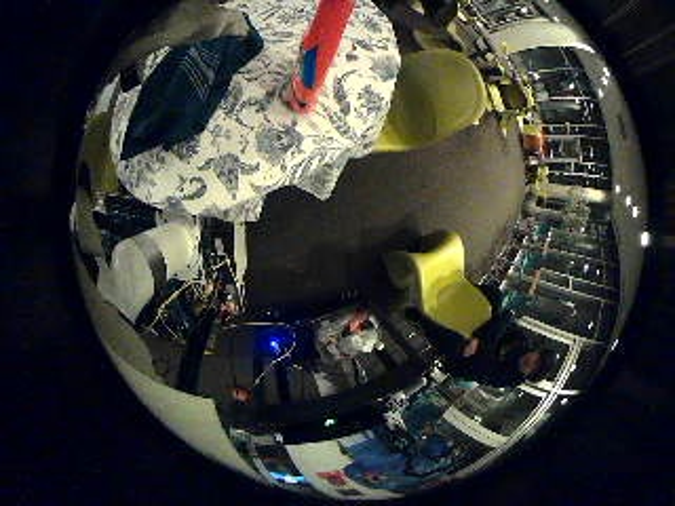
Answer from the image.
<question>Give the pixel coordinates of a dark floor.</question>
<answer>column 359, row 211</answer>
